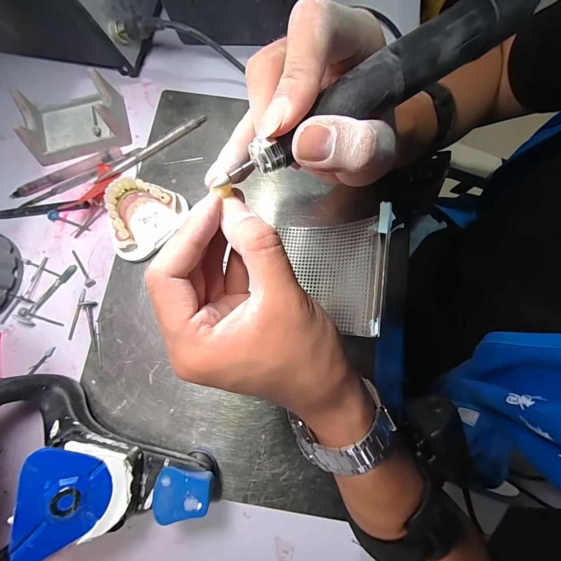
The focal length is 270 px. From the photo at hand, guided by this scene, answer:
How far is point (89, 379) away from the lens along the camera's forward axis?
0.247 m

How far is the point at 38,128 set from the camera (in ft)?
0.913

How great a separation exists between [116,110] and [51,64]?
13.3 cm

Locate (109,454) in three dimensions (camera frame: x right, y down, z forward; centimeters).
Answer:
(-12.6, 12.7, 19.8)

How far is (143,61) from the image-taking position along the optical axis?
0.313 m

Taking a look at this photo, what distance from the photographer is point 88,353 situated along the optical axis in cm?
25.2

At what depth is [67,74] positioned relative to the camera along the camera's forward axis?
0.312 meters

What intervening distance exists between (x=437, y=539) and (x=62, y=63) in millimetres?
563

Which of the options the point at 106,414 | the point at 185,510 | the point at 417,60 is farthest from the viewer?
the point at 106,414

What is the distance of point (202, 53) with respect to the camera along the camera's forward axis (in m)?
0.317

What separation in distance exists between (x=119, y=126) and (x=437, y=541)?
1.419ft

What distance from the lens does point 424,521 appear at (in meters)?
0.168

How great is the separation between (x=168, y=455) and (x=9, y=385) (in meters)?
0.133

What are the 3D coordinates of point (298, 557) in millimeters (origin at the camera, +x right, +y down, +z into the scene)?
(14, 227, 226)

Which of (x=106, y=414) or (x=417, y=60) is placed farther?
(x=106, y=414)

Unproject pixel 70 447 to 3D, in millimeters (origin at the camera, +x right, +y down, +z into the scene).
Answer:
(-155, 123, 198)

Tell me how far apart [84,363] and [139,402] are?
0.066 m

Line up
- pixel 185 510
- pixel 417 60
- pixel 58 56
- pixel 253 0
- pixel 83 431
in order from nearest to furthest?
pixel 417 60
pixel 185 510
pixel 83 431
pixel 253 0
pixel 58 56

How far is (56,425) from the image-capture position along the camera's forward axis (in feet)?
0.717

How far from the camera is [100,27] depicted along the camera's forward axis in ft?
0.845

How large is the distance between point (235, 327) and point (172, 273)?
0.123 feet

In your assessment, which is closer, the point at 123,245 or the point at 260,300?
the point at 260,300
